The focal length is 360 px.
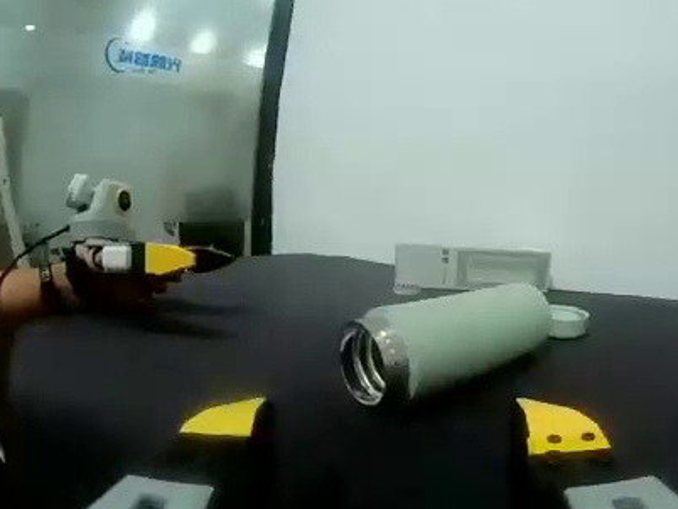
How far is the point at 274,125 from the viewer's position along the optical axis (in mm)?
1072

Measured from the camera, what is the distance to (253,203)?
1.110 meters

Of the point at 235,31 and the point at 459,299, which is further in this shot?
the point at 235,31

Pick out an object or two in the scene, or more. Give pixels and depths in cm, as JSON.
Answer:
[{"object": "white box", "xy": [471, 268], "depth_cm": 50.7}, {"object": "lid", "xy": [569, 321], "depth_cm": 28.1}]

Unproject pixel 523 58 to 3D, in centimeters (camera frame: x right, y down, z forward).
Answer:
(33.1, -36.8, 52.2)

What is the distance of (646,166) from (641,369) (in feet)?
1.312

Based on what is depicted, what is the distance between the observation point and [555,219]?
20.43 inches

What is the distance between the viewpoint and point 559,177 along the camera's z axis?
0.507 meters

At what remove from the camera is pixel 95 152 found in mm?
747

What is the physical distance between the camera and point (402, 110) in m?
0.731

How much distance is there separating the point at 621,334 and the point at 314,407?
306 mm

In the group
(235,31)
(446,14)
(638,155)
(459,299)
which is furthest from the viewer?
(235,31)

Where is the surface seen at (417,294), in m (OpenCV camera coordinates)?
(0.110, 0.057, 0.494)

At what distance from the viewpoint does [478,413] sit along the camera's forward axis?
17.6 cm

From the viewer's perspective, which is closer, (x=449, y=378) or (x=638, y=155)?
(x=449, y=378)

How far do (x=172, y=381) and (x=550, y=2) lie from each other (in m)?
0.794

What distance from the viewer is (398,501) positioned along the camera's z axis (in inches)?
4.48

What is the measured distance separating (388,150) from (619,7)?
0.587 m
